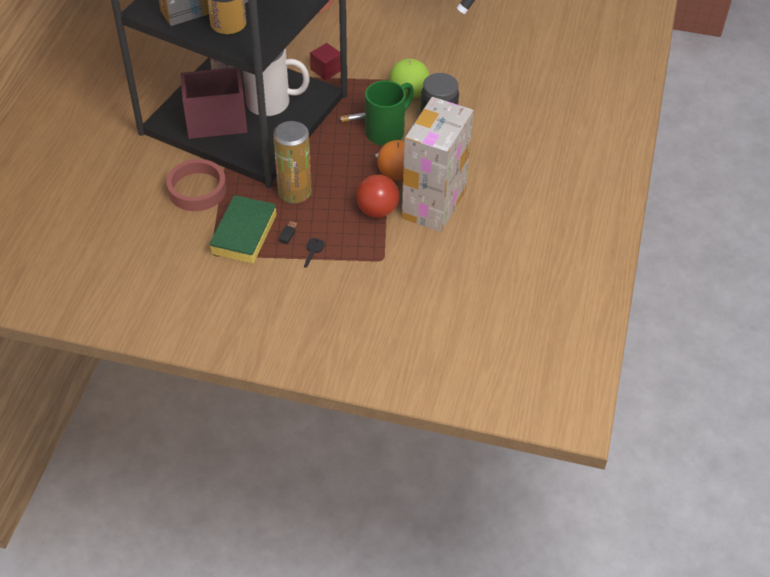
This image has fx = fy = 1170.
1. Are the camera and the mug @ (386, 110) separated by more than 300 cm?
no
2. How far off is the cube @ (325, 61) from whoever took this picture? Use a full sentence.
As far as I can tell, the cube @ (325, 61) is 201 cm from the camera.
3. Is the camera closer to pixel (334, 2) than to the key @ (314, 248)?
no
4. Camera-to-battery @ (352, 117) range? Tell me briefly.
Measured from the camera, the battery @ (352, 117) is 196 cm away.
